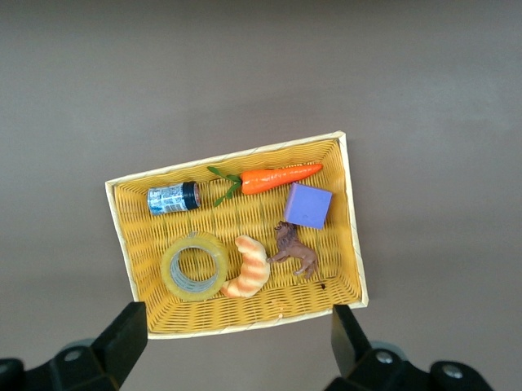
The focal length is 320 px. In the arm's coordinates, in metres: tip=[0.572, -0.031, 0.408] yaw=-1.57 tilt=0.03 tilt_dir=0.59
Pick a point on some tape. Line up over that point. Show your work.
Tape: at (172, 271)
Where the gripper would land: (259, 210)
Error right in the picture: about -0.149 m
Error up in the picture: about -0.099 m
Picture right, in the arm's axes = (cos(yaw), sin(yaw)) = (cos(-1.57), sin(-1.57)) = (0.001, -1.000)
Picture up, in the arm's axes = (-sin(yaw), cos(yaw)) = (1.000, 0.001)
Move = error right * picture right + error up * picture up = -0.149 * (0.001, -1.000) + (-0.099) * (1.000, 0.001) = (-0.099, 0.149) m
Target = tip + move = (0.572, -0.031) + (-0.099, 0.149) = (0.473, 0.118) m
Distance to move = sqrt((-0.099)^2 + 0.149^2) = 0.179 m
Lined up already (within 0.02 m)? 0.179 >= 0.02, so no
